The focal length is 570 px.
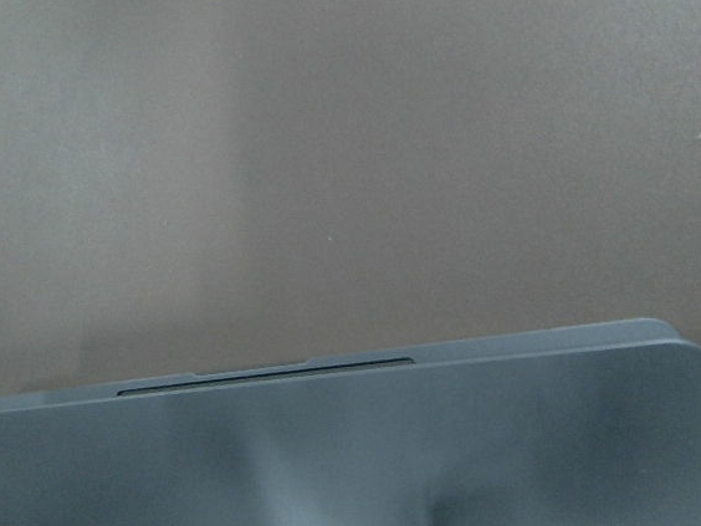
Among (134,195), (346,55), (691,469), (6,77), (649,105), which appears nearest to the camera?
(691,469)

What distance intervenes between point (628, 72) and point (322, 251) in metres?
0.128

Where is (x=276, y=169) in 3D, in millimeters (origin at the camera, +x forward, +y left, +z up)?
(246, 32, 40)

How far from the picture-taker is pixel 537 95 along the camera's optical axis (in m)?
0.208

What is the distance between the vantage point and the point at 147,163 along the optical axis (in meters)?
0.273

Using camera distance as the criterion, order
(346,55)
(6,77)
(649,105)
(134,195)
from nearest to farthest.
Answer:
1. (649,105)
2. (346,55)
3. (134,195)
4. (6,77)

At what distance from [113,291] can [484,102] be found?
18.7cm

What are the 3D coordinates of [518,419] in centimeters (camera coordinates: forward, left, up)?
(18.7, -5.5, -5.1)

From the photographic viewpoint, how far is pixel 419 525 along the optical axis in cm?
19.4

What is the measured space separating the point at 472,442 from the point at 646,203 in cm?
9.8

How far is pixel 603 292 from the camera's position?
19.2 centimetres

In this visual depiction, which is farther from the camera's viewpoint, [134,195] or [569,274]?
[134,195]

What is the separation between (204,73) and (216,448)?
16.6 cm

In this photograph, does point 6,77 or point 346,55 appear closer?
point 346,55

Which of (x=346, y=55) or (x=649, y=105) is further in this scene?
(x=346, y=55)

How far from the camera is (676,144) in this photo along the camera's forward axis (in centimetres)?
18.9

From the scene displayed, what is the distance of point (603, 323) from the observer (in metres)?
0.185

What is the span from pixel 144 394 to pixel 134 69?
0.517ft

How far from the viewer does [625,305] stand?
0.189m

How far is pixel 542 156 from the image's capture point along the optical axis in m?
0.205

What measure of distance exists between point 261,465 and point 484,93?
164 mm

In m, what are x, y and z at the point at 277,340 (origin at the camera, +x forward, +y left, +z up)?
(0.236, 0.030, -0.032)

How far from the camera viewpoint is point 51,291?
0.942ft
